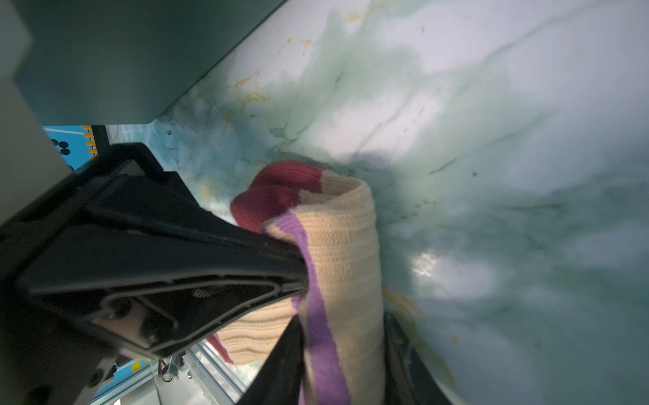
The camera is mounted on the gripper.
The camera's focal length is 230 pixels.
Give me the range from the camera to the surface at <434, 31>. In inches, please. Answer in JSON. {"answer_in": 2.6}
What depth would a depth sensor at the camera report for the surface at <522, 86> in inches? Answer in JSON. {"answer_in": 2.3}
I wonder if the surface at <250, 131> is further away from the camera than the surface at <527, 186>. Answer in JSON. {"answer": true}
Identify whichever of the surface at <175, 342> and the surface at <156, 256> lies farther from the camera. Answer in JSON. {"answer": "surface at <175, 342>"}
